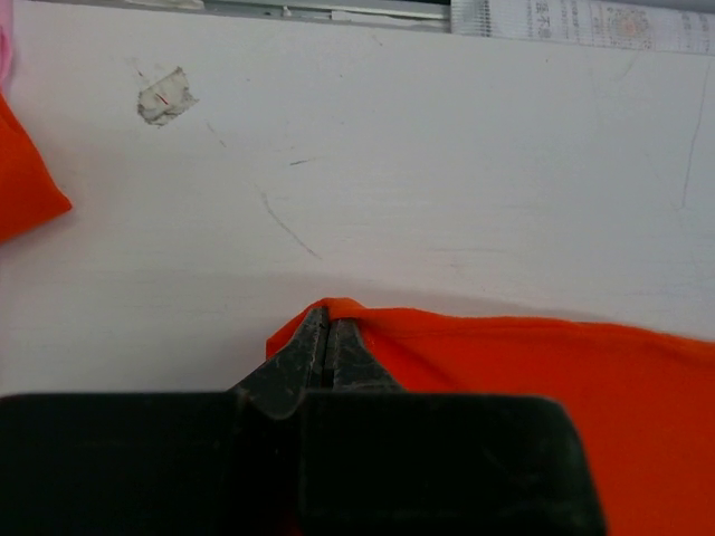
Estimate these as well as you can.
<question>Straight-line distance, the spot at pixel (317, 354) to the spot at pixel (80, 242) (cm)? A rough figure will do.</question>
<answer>Around 13 cm.</answer>
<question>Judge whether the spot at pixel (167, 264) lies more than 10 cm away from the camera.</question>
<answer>Yes.</answer>
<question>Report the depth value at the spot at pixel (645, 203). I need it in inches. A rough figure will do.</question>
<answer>Around 9 in.</answer>
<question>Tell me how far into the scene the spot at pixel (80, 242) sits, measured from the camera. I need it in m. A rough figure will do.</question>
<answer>Around 0.18 m.</answer>
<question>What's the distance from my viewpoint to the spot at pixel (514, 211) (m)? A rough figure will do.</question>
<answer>Around 0.21 m.</answer>
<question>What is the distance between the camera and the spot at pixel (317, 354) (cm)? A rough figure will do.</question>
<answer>Around 10 cm.</answer>
